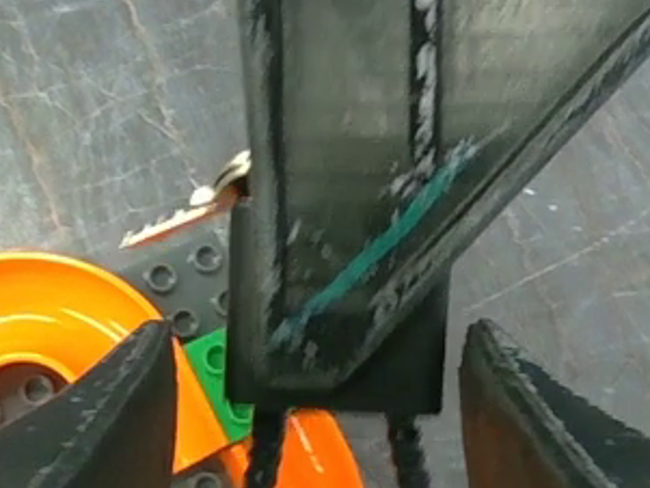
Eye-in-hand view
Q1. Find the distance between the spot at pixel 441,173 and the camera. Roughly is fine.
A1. 13 centimeters

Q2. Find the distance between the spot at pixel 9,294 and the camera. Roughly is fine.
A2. 26 centimeters

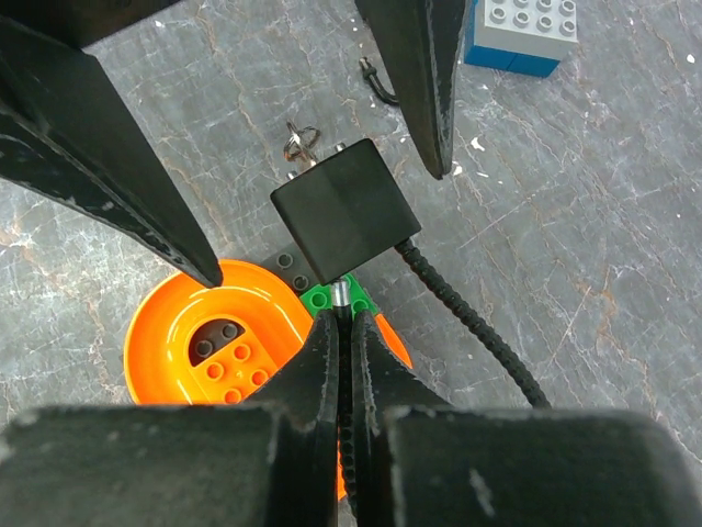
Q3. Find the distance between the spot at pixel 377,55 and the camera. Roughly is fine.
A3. 33 centimeters

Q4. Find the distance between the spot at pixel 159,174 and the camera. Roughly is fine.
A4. 14 centimeters

